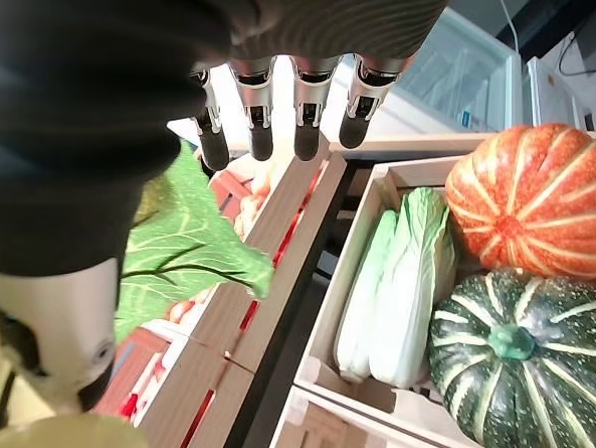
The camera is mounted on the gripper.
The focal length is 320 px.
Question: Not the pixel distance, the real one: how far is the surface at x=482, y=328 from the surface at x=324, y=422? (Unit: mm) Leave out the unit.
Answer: 235

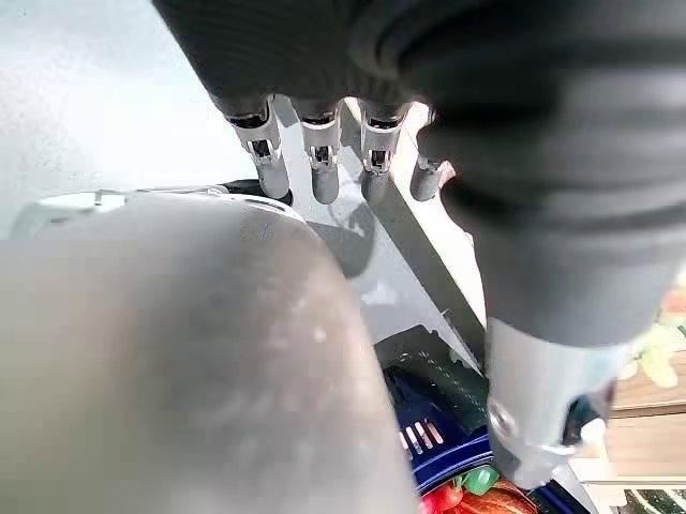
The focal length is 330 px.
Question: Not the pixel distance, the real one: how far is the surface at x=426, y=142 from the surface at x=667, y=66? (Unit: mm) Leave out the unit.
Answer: 34

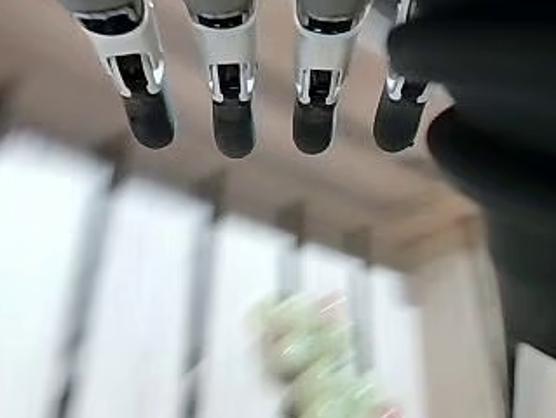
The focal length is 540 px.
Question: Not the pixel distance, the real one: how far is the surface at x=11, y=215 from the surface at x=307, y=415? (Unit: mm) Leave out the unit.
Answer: 212

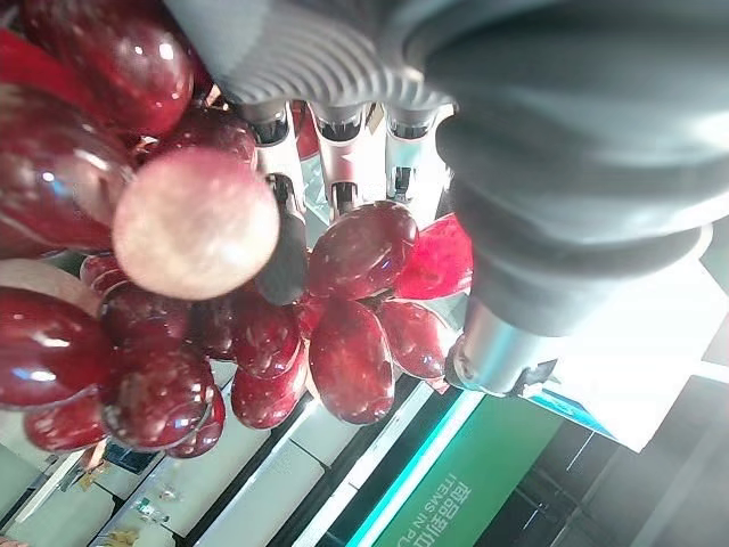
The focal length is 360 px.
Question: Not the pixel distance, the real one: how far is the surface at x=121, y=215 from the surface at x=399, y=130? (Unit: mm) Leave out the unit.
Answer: 81

